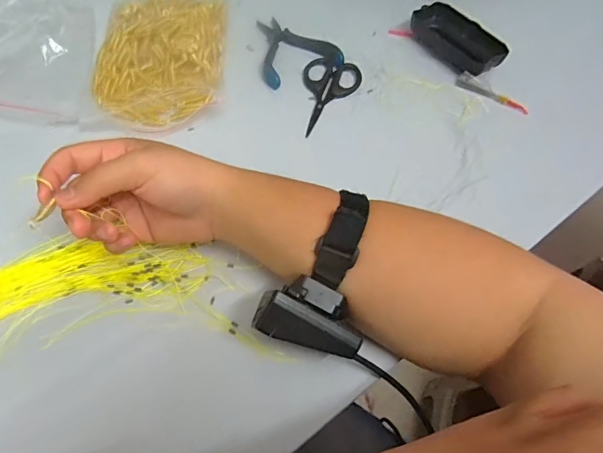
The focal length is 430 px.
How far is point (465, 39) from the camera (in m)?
0.477
